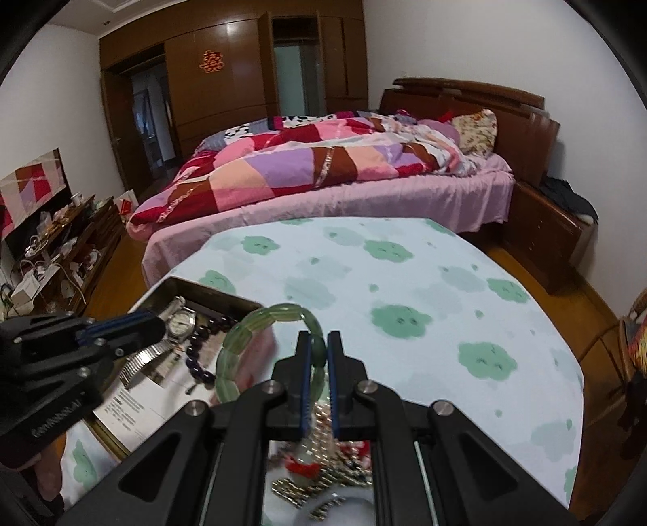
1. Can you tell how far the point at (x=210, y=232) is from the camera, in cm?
80.1 cm
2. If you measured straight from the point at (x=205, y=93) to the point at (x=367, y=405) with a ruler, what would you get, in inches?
134.6 in
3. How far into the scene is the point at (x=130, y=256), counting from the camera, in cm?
154.2 cm
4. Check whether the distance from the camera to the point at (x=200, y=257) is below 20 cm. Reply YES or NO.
NO
